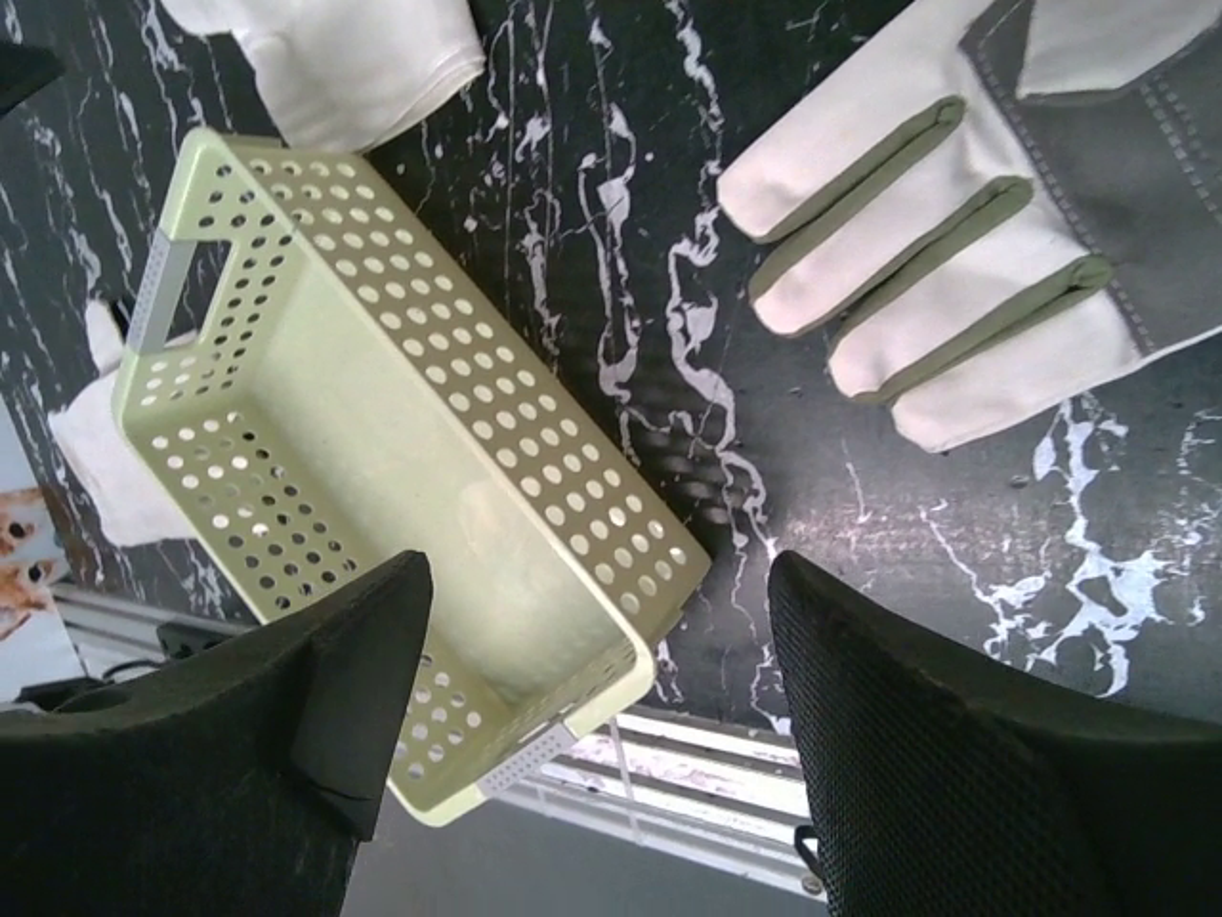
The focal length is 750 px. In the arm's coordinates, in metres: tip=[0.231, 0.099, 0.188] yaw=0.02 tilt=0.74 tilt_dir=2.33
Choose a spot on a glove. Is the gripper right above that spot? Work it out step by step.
Glove: at (990, 191)
Going straight down, the gripper lands at: (843, 388)
Error right in the image ≈ 0.042 m
Error up in the image ≈ 0.072 m
Image right, in the arm's axes = (cos(yaw), sin(yaw)) = (cos(0.02), sin(0.02)) = (1.000, 0.020)
Image up, in the arm's axes = (-sin(yaw), cos(yaw)) = (-0.020, 1.000)
Move = error right · image right + error up · image up = 0.042 · (1.000, 0.020) + 0.072 · (-0.020, 1.000) = (0.041, 0.073) m
Goal = tip + move = (0.231, 0.099) + (0.041, 0.073) = (0.272, 0.172) m
Length of the move = √(0.041² + 0.073²) = 0.084 m
Lined up (within 0.02 m)? 0.084 ≥ 0.02, so no
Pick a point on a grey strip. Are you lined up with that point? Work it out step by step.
Grey strip: at (1127, 161)
Going straight down, the gripper lands at: (843, 388)
Error right in the image ≈ 0.078 m
Error up in the image ≈ 0.081 m
Image right, in the arm's axes = (cos(yaw), sin(yaw)) = (cos(0.02), sin(0.02)) = (1.000, 0.020)
Image up, in the arm's axes = (-sin(yaw), cos(yaw)) = (-0.020, 1.000)
Move = error right · image right + error up · image up = 0.078 · (1.000, 0.020) + 0.081 · (-0.020, 1.000) = (0.076, 0.083) m
Goal = tip + move = (0.231, 0.099) + (0.076, 0.083) = (0.307, 0.182) m
Length of the move = √(0.076² + 0.083²) = 0.113 m
Lined up (within 0.02 m)? 0.113 ≥ 0.02, so no
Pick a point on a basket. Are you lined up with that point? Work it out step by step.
Basket: at (354, 411)
Going straight down, the gripper lands at: (843, 388)
Error right in the image ≈ -0.275 m
Error up in the image ≈ -0.048 m
Image right, in the arm's axes = (cos(yaw), sin(yaw)) = (cos(0.02), sin(0.02)) = (1.000, 0.020)
Image up, in the arm's axes = (-sin(yaw), cos(yaw)) = (-0.020, 1.000)
Move = error right · image right + error up · image up = -0.275 · (1.000, 0.020) + (-0.048) · (-0.020, 1.000) = (-0.274, -0.053) m
Goal = tip + move = (0.231, 0.099) + (-0.274, -0.053) = (-0.043, 0.046) m
Length of the move = √((-0.274)² + (-0.053)²) = 0.279 m
Lined up (within 0.02 m)? 0.279 ≥ 0.02, so no
